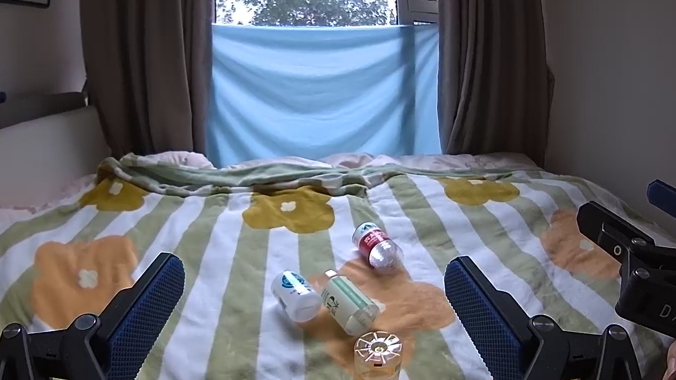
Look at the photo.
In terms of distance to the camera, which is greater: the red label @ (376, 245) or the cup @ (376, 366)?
The red label

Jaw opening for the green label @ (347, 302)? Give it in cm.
Approx. 6.3 cm

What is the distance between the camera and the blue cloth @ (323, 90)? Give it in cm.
Approx. 133.1 cm

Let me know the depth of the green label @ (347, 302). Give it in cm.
Approx. 46.2 cm

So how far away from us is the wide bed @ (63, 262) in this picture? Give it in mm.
Approx. 476 mm

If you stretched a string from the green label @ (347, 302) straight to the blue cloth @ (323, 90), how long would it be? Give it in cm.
Approx. 104.2 cm

